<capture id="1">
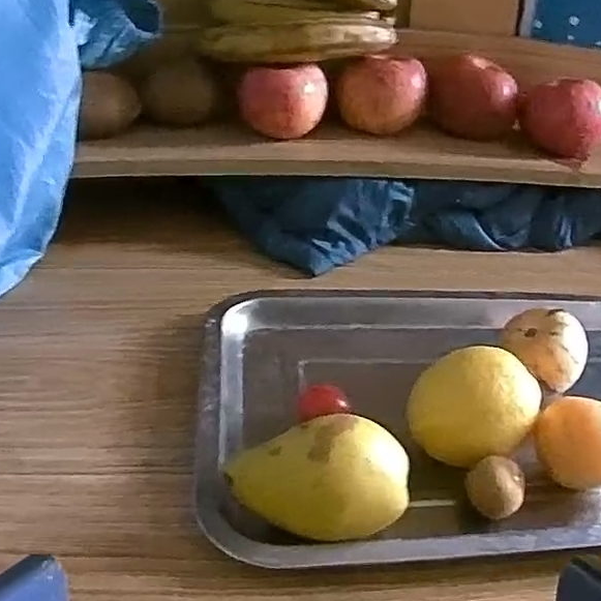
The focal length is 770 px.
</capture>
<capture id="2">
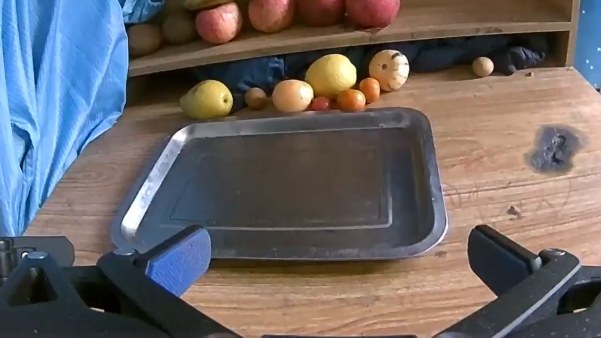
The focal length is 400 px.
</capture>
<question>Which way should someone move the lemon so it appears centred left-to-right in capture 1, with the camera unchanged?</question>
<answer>left</answer>
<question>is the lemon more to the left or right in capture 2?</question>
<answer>left</answer>
